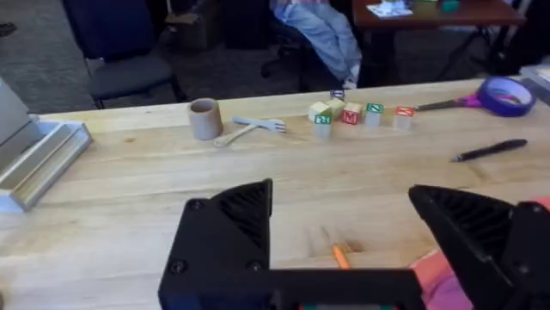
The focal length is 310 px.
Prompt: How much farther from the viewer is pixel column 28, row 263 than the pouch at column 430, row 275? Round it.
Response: Approximately 0.1 metres.

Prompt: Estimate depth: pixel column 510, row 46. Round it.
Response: 2.4 metres or so.

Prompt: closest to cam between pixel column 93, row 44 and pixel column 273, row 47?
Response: Pixel column 93, row 44.

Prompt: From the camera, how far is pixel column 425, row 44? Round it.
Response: About 2.9 metres.

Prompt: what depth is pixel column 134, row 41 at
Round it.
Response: It's roughly 2.0 metres from the lens.

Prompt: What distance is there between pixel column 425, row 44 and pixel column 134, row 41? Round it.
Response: I get 2.5 metres.

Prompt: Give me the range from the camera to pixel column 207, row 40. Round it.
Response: Around 3.1 metres.

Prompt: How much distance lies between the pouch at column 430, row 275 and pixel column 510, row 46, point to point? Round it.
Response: 2.8 metres or so.

